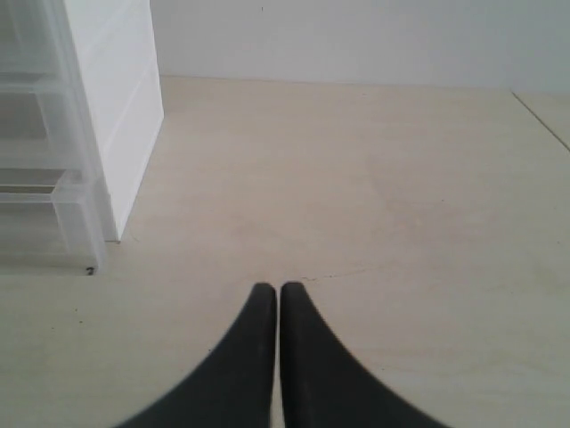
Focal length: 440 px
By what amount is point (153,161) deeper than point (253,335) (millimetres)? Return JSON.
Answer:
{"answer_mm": 387}
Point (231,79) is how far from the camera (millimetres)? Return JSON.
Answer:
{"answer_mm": 660}
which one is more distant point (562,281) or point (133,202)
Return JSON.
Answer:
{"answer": "point (133,202)"}
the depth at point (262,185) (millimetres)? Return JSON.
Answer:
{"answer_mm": 446}
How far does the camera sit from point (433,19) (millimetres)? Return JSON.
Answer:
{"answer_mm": 603}
